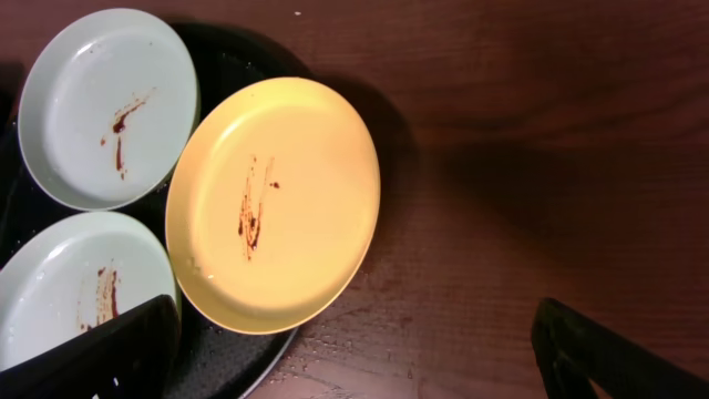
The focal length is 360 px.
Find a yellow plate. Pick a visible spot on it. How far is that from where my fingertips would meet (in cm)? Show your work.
Where the fingertips would meet: pixel (350, 330), depth ≈ 9.5 cm
Yellow plate: pixel (271, 205), depth ≈ 28.1 cm
Ahead = object depth - fingertip depth = 28.1 - 9.5 = 18.6 cm
Right of the fingertips ≈ -6.2 cm
Down from the fingertips ≈ -2.9 cm
Straight-line distance = √(ahead² + right² + down²) = √(18.6² + (-6.2)² + (-2.9)²) = 19.8 cm
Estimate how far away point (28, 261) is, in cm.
31.6
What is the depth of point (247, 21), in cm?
34.3
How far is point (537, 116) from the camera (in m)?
0.26
